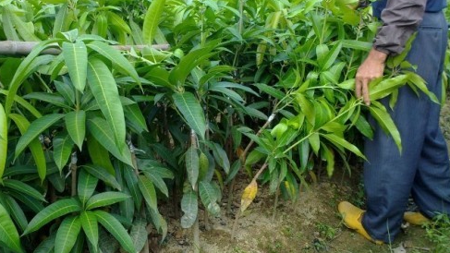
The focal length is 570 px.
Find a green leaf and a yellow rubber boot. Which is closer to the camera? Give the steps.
Green leaf: at (107, 99), depth ≈ 121.8 cm
Yellow rubber boot: at (355, 220), depth ≈ 202.0 cm
Depths: 121.8 < 202.0
Answer: green leaf
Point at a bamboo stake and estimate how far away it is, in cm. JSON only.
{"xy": [30, 46], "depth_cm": 139.3}
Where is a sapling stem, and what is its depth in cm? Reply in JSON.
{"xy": [73, 195], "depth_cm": 142.1}
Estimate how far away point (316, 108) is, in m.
1.70
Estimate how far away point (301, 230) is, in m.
1.95
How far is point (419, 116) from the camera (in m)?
1.86
